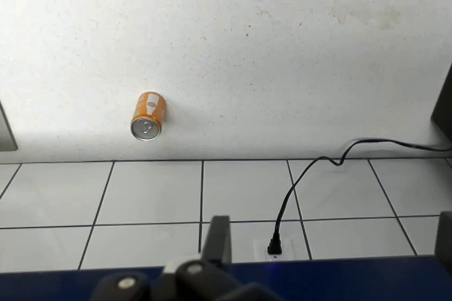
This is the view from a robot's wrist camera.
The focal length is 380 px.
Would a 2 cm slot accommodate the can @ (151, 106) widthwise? Nope.
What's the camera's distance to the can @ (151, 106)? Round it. 74 cm.
